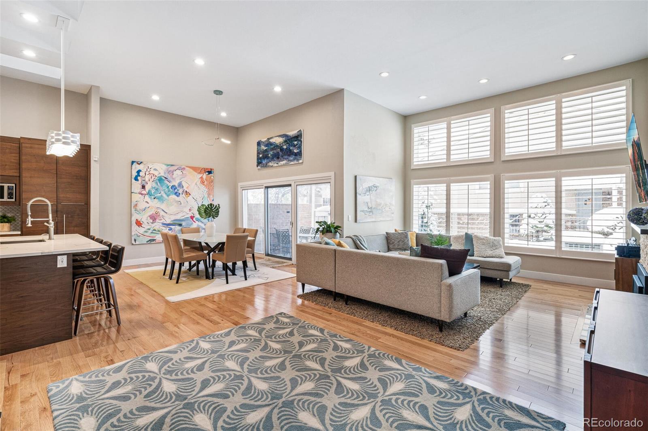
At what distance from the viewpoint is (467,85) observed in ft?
18.1

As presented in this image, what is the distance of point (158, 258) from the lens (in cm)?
700

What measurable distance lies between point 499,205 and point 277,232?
5.01 m

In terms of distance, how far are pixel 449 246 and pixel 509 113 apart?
3.04 metres

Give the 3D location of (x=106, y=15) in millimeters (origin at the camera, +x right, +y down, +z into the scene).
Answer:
(-2611, -2407, 3525)

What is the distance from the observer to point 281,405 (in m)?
1.95

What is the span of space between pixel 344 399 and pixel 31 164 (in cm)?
646

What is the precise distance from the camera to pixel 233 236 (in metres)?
4.85

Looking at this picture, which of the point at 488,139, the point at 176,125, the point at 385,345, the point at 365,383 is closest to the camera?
the point at 365,383

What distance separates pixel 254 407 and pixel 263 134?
6.69 m

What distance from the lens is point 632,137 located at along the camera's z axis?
8.70 ft

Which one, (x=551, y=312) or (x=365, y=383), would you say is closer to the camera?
(x=365, y=383)

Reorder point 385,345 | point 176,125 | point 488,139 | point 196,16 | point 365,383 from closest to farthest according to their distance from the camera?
point 365,383
point 385,345
point 196,16
point 488,139
point 176,125

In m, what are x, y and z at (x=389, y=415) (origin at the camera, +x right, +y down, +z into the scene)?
(0.41, 1.27, 1.86)

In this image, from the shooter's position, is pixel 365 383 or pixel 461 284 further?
pixel 461 284

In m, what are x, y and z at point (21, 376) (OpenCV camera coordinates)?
(-2.33, 1.24, 2.27)

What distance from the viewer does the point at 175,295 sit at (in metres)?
4.33

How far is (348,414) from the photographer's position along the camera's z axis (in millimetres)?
1870

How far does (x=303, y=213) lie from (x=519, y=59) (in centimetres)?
477

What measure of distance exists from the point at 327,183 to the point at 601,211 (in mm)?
4732

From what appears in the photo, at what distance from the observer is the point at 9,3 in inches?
131

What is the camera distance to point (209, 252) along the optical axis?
17.1 feet

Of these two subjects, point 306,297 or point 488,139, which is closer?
point 306,297
